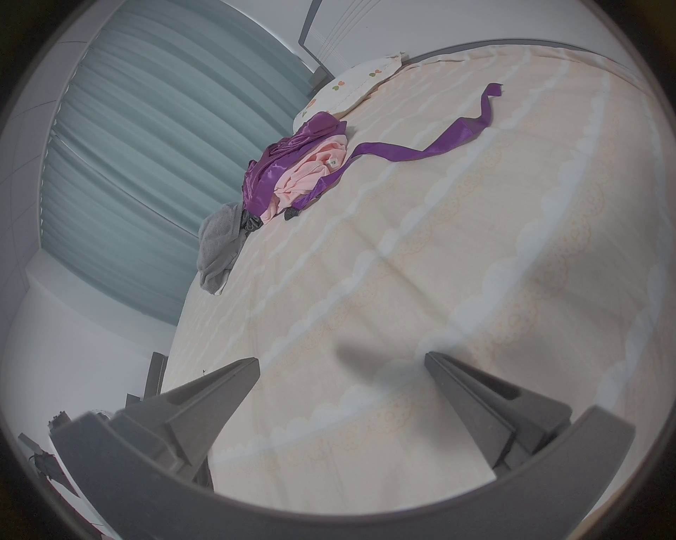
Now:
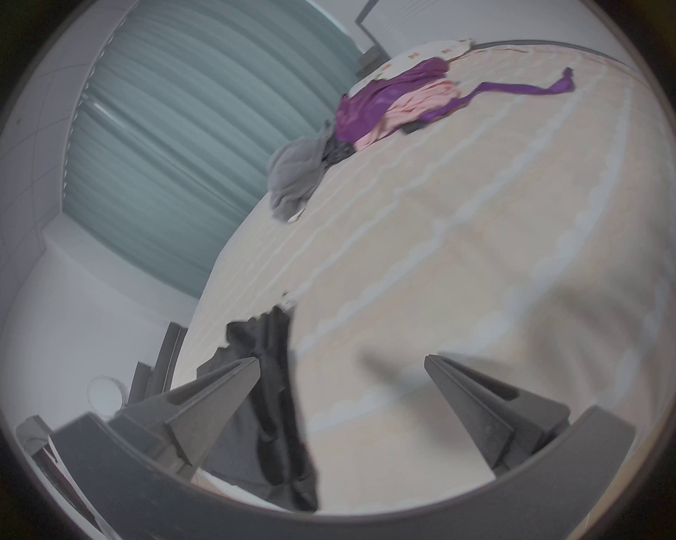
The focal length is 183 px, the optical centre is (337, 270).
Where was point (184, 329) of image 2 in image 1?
[166, 359]
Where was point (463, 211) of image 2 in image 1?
[263, 359]
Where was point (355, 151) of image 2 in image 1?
[262, 223]
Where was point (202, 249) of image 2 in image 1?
[175, 280]
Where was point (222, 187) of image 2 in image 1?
[187, 221]
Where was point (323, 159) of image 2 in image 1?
[241, 228]
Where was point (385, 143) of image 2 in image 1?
[275, 225]
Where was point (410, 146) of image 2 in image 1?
[278, 245]
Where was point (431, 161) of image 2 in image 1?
[274, 281]
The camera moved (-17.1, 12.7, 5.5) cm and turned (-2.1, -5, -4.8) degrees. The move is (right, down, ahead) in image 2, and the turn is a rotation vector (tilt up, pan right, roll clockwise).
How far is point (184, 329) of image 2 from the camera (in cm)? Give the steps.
Same point in image 1: (166, 359)
Lens distortion: too large to triangulate
Estimated depth ≈ 187.0 cm
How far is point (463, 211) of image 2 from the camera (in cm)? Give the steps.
Same point in image 1: (263, 359)
Lens distortion: too large to triangulate
Estimated depth ≈ 12.6 cm
